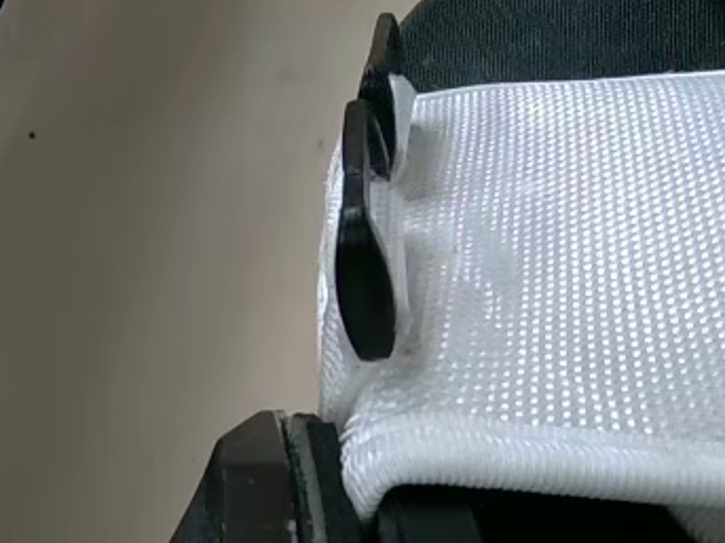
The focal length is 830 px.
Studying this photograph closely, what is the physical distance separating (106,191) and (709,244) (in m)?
0.136

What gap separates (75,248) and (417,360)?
0.398 feet

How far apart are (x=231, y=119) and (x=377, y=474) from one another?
15.1 centimetres

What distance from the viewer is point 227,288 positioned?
0.556 ft

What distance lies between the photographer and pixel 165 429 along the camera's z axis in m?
0.147

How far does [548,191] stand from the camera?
10.2cm

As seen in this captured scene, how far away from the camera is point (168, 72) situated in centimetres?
21.7

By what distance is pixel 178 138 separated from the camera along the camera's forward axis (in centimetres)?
20.1

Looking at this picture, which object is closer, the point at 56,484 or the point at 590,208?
the point at 590,208

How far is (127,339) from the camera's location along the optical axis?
0.161 metres

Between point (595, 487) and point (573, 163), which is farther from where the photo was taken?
point (573, 163)

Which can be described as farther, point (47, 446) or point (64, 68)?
point (64, 68)

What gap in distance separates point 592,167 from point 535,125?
0.037 ft

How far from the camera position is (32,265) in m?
0.175

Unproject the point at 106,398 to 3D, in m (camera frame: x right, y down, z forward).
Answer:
(-0.049, 0.024, 0.152)

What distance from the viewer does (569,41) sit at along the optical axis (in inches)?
5.79

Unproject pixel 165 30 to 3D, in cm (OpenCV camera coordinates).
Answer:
(-5.5, -6.6, 22.9)

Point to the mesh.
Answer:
(628, 267)
